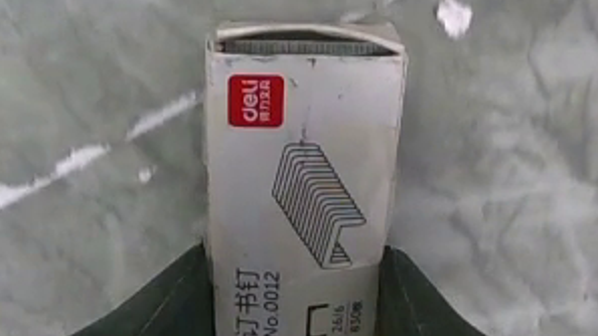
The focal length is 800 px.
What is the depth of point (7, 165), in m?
0.139
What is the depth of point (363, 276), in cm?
13.6
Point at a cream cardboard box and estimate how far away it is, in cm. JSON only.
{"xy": [301, 97], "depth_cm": 12.2}
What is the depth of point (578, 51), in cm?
14.2
